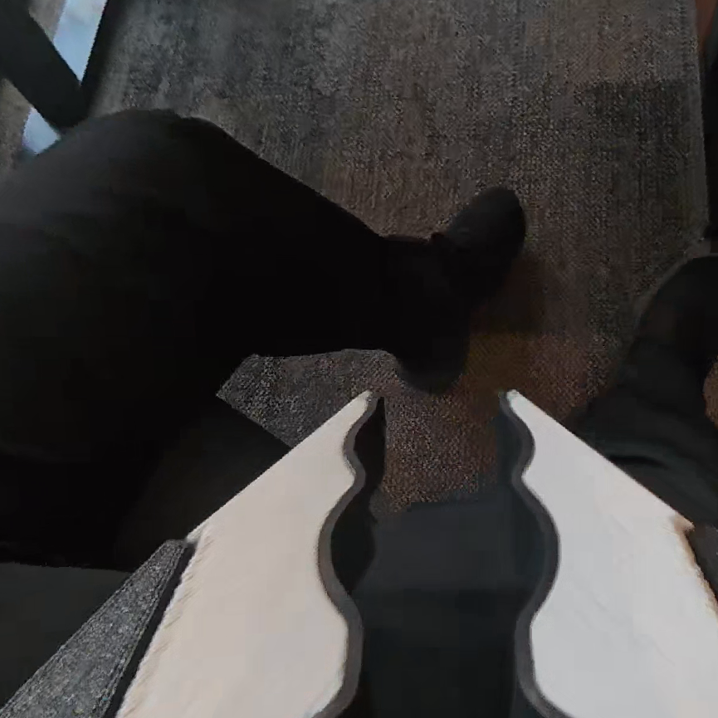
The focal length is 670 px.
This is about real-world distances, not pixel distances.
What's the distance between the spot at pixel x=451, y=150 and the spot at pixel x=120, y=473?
32.0 inches
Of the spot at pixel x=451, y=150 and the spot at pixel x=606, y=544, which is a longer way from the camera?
the spot at pixel x=451, y=150
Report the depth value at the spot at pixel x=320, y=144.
44.0 inches
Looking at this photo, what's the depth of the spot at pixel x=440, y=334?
32.3 inches
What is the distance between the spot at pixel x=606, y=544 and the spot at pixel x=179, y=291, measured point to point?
14.4 inches
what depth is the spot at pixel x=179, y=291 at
16.6 inches
